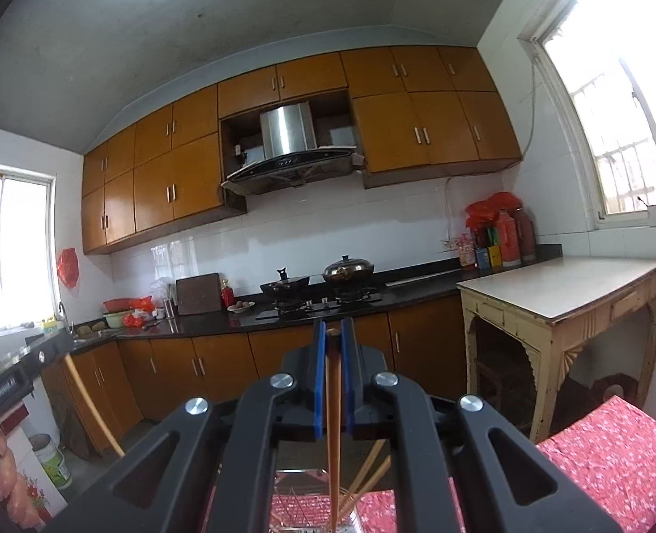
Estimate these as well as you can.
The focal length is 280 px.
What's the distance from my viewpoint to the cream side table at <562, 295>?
Roughly 24.7 in from the viewpoint.

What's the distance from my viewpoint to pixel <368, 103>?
Roughly 58.4 in from the viewpoint.

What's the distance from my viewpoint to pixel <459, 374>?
Roughly 52.7 in from the viewpoint.

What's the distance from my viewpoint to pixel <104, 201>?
Roughly 66.2 in from the viewpoint.

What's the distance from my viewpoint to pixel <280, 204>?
Roughly 76.2 in from the viewpoint.

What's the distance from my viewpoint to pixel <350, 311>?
Roughly 53.4 in from the viewpoint.

